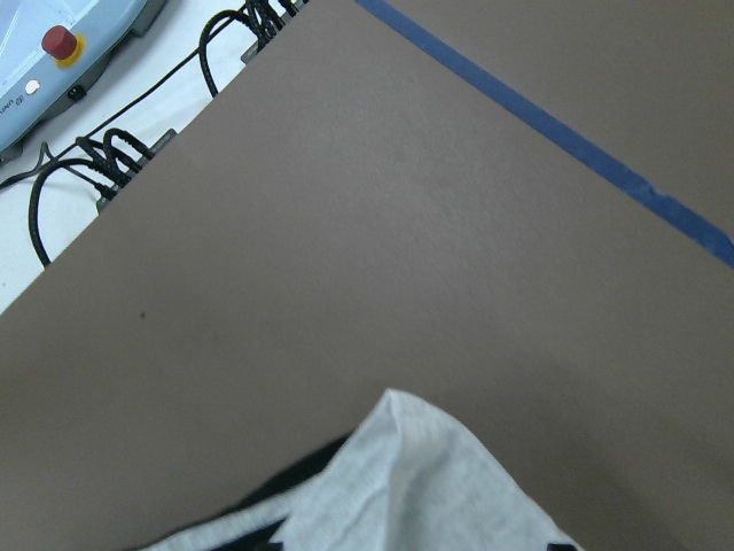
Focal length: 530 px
From where the camera stands, is the point at (643,199) or the point at (623,534) closer?

the point at (623,534)

Does the camera see the point at (387,254) from a shorter distance than the point at (13,292)?

yes

Check whether the distance from the camera to the point at (67,394) exceeds 5.1 inches.

yes

How far apart, point to point, are the point at (643,199) and the point at (623,534)?

roughly 5.3 inches

Compute the depth of the point at (67,474) in camera coordinates.

roughly 10.9 inches

